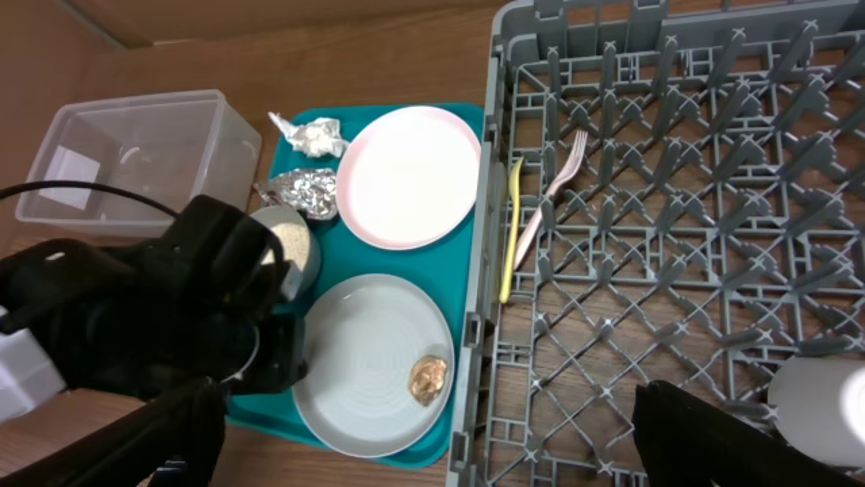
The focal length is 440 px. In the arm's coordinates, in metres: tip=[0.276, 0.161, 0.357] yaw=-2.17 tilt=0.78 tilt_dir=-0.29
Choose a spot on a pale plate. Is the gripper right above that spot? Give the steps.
Pale plate: pixel (376, 325)
Spot straight below the gripper: (534, 387)
Offset right in the picture: about -0.170 m
Offset up in the picture: about 0.064 m
Picture right, in the arm's axes = (cos(yaw), sin(yaw)) = (cos(-2.17), sin(-2.17)) = (-0.564, -0.826)
Picture up, in the arm's axes = (-sin(yaw), cos(yaw)) = (0.826, -0.564)
Move = offset right * picture right + offset up * picture up = -0.170 * (-0.564, -0.826) + 0.064 * (0.826, -0.564) = (0.149, 0.104) m
Target = tip + move = (0.276, 0.161) + (0.149, 0.104) = (0.425, 0.265) m
Distance to move = sqrt(0.149^2 + 0.104^2) = 0.182 m
Lined up (within 0.02 m)? 0.182 >= 0.02, so no
